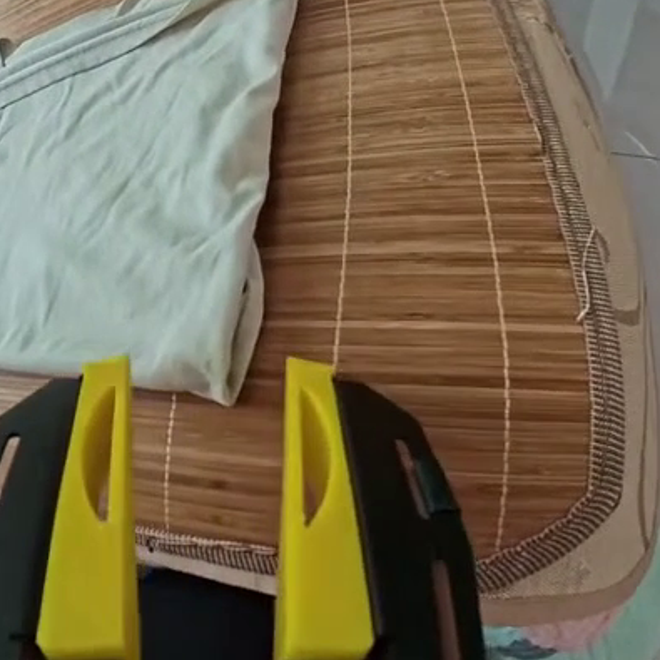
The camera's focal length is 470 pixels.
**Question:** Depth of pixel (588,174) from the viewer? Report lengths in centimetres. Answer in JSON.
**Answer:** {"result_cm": 22.7}

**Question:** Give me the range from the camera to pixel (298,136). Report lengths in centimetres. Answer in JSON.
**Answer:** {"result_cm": 26.4}

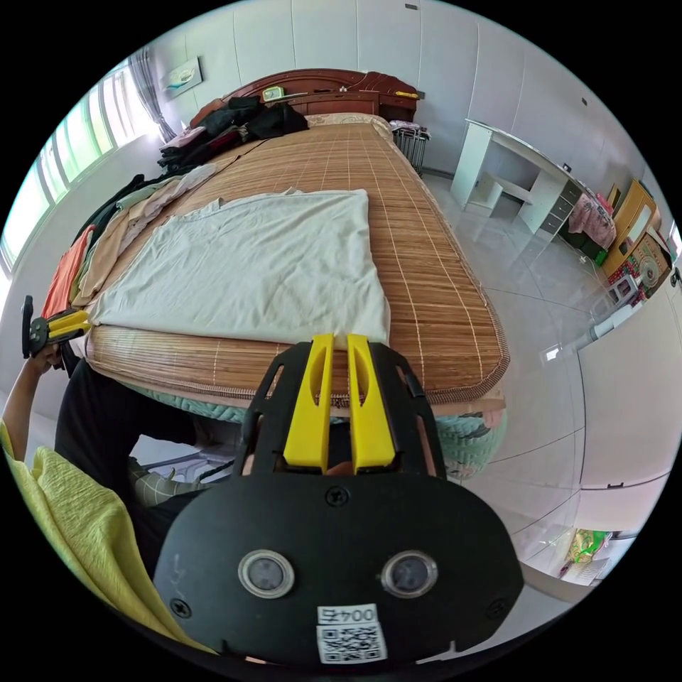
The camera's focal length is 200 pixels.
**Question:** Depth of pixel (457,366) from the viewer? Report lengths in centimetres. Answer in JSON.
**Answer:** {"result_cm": 17.6}

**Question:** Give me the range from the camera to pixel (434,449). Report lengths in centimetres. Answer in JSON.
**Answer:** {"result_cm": 6.2}

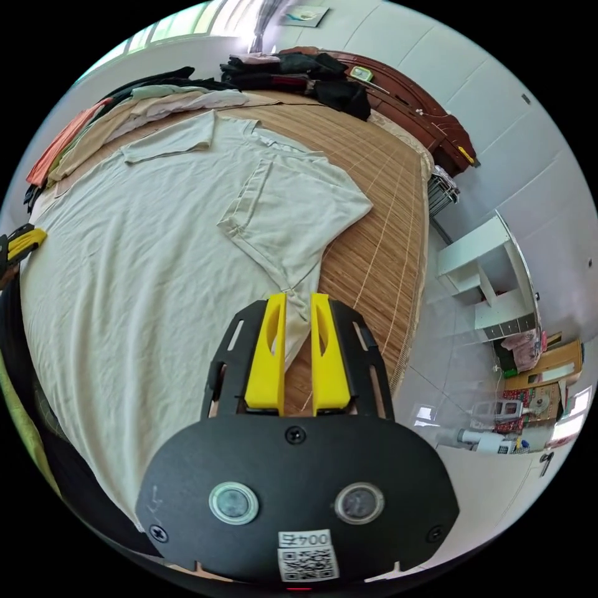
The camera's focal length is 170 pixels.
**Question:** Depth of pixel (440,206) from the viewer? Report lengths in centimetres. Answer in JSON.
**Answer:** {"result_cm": 115.9}

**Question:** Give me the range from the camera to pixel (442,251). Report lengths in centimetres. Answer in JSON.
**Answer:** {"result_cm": 133.6}

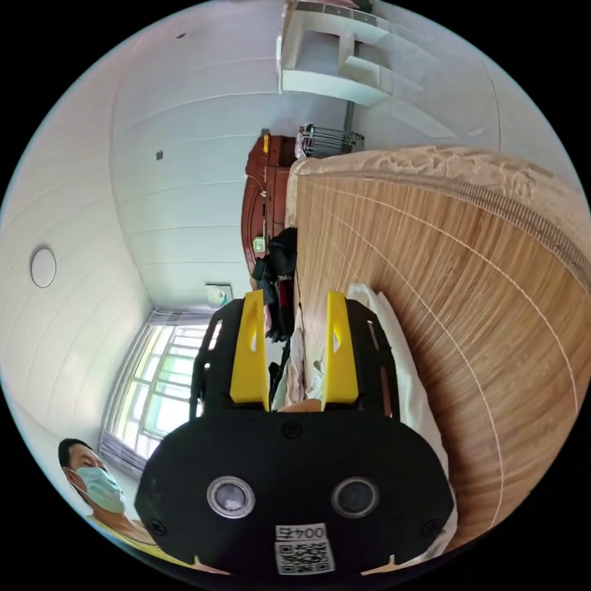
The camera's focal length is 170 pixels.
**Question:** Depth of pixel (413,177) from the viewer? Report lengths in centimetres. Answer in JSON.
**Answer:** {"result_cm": 14.6}

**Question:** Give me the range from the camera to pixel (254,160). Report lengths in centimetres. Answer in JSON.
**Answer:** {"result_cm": 141.6}

